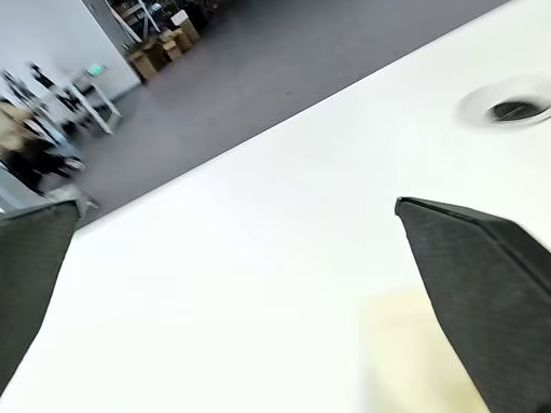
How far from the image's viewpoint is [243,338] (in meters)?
0.22

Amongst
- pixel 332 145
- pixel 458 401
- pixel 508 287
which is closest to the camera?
pixel 508 287

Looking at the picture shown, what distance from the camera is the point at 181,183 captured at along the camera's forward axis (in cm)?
46.1

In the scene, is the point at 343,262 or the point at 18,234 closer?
the point at 18,234

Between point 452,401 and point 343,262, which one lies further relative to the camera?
point 343,262

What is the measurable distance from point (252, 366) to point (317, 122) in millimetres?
283

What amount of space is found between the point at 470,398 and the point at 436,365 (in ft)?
0.06

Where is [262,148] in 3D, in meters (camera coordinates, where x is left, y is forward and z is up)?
(0.017, 0.417, 0.075)

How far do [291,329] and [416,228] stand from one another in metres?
0.14

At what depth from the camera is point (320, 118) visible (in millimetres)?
396

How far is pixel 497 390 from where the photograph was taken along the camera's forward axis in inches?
2.46

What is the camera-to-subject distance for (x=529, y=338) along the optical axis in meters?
0.05

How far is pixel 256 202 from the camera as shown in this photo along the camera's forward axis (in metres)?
0.34

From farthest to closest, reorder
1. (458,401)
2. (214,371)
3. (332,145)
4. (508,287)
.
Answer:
(332,145) > (214,371) > (458,401) > (508,287)

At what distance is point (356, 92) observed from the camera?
39.6cm

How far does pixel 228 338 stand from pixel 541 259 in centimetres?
20.9

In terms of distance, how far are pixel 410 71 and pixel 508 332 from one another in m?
0.36

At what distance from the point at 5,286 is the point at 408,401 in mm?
154

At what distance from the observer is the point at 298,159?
36.0cm

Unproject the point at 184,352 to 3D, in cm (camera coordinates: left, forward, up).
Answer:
(6.8, 24.5, -11.0)

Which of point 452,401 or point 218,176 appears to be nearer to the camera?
point 452,401

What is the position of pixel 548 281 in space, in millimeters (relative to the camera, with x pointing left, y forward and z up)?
(-41, 51, -11)

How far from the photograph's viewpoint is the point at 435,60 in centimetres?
35.3
